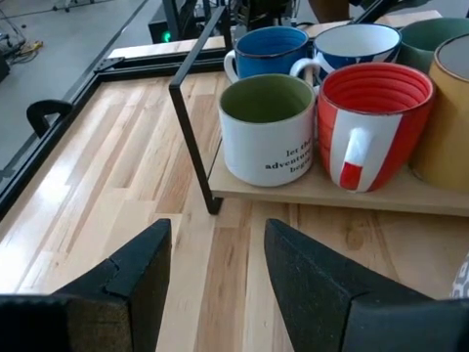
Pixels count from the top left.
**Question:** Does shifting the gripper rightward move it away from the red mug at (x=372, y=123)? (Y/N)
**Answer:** N

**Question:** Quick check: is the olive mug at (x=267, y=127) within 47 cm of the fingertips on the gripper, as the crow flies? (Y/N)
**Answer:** Y

